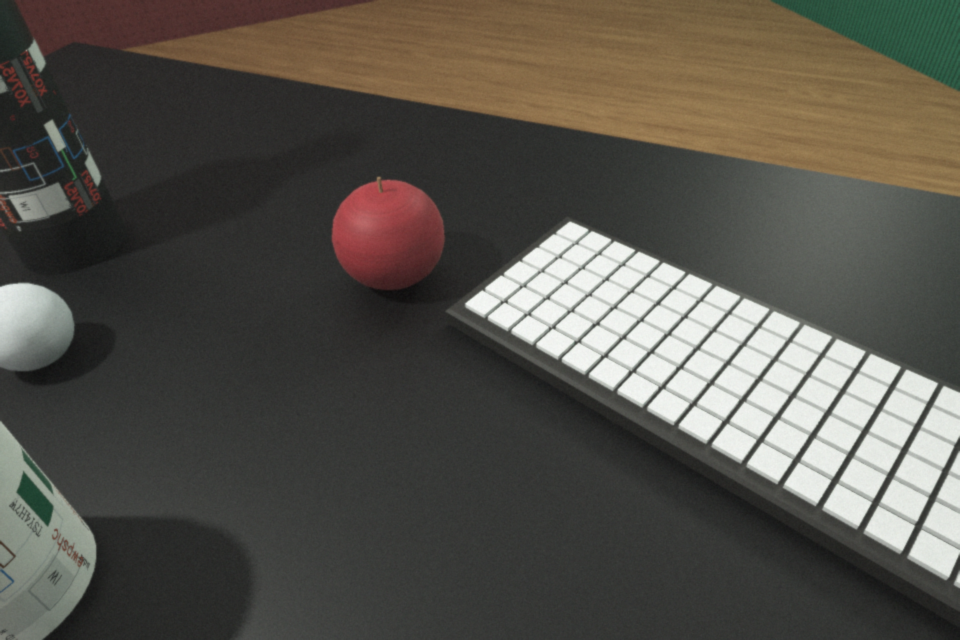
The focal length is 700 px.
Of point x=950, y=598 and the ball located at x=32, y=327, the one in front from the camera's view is point x=950, y=598.
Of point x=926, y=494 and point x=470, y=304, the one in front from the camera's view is point x=926, y=494.
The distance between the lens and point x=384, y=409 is 409 millimetres.
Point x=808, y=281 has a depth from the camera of 470 millimetres.
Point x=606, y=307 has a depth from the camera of 437 millimetres.
